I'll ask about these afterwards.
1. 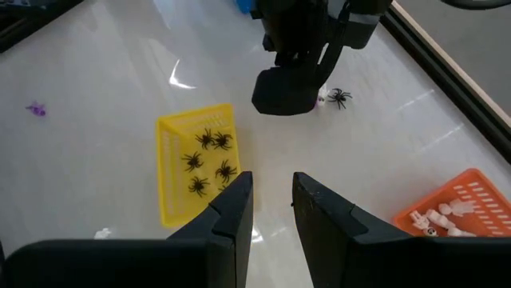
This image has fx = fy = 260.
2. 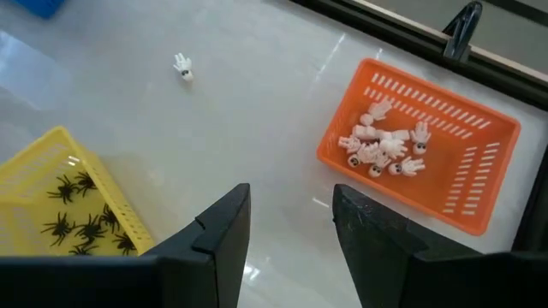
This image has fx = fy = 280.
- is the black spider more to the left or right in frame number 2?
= left
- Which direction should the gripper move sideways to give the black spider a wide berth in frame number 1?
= left
